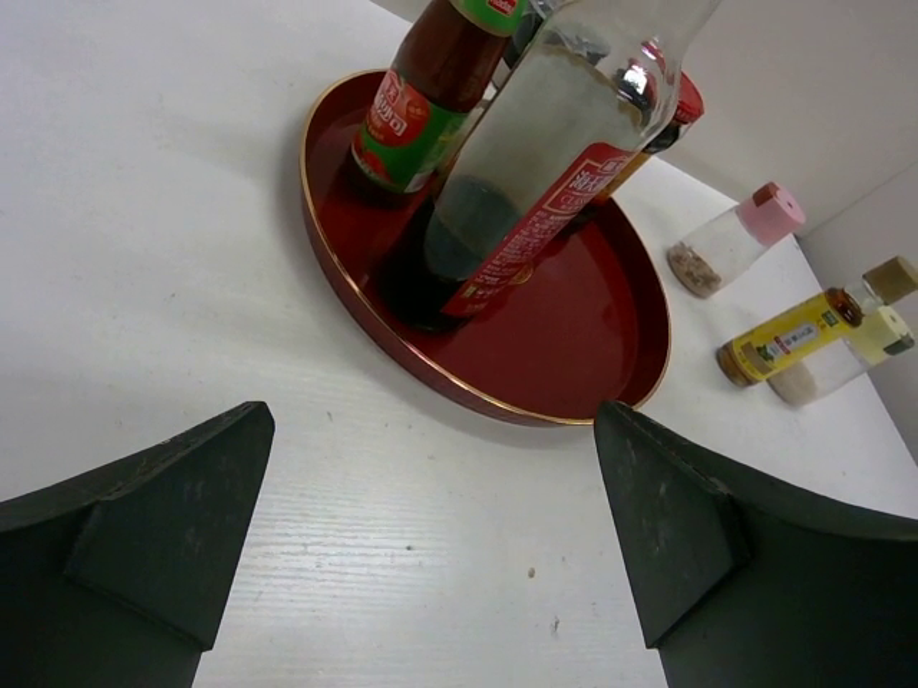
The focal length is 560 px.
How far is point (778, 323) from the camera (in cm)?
46.2
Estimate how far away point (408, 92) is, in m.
0.30
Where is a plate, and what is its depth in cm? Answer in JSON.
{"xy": [574, 323], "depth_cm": 41.1}
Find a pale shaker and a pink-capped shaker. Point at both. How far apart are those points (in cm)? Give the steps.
Pale shaker: at (849, 349), depth ~ 48.1 cm
Pink-capped shaker: at (739, 244), depth ~ 49.9 cm
Difference in the image plane ~ 12.8 cm
Depth difference = 49.9 - 48.1 = 1.8 cm
Distance = sqrt(difference in the image plane**2 + depth difference**2) = sqrt(12.8**2 + 1.8**2) = 12.9 cm
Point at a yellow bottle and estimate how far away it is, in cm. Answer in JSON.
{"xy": [789, 340], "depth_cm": 45.2}
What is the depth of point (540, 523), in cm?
30.8
